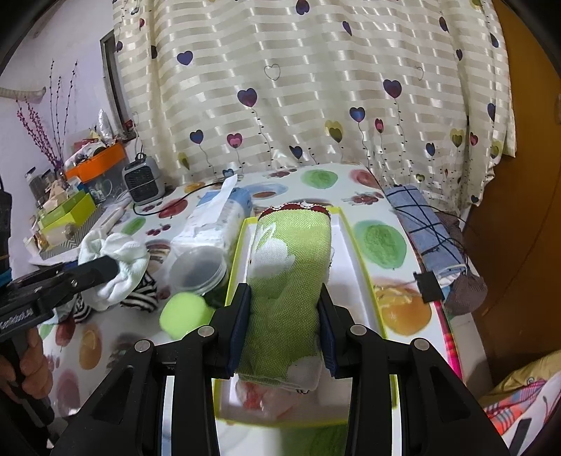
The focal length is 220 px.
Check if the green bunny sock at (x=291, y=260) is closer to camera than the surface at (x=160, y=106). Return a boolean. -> true
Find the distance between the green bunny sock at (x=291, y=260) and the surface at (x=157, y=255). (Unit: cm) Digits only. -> 33.9
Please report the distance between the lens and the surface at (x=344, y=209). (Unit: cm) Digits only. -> 37.5
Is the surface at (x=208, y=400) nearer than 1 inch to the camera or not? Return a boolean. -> false
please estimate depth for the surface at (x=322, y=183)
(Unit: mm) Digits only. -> 463
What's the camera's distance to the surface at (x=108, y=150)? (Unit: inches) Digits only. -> 23.2
